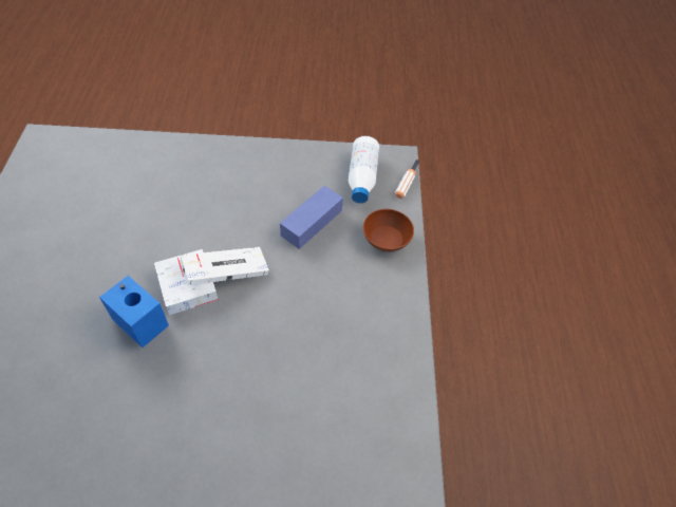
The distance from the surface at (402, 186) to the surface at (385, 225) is 9 centimeters.
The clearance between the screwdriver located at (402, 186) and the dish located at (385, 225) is 5 centimeters.
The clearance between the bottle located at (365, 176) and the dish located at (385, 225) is 3 centimeters.
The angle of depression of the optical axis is 54 deg.
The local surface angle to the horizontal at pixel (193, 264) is 17 deg.
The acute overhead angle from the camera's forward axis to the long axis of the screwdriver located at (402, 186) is 21 deg.
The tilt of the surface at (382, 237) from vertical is 90 deg.
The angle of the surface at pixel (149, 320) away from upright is 0 deg.
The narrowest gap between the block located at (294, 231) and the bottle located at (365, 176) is 2 centimeters.
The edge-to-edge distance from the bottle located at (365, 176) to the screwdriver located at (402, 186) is 4 centimeters.
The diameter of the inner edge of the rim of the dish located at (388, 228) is 8 centimeters.
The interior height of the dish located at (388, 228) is 3 centimeters.
